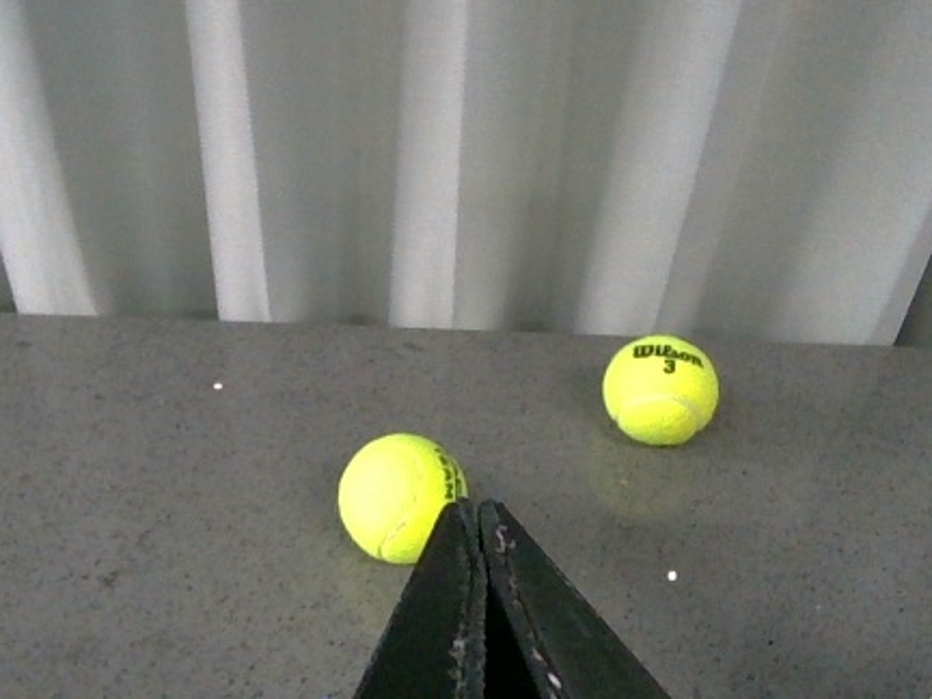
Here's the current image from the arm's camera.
What's the z-distance of the yellow ball at column 661, row 389 from the camera?
Answer:
Roughly 51.4 centimetres
Quick check: width of the yellow ball at column 661, row 389?
Answer:
Roughly 6.7 centimetres
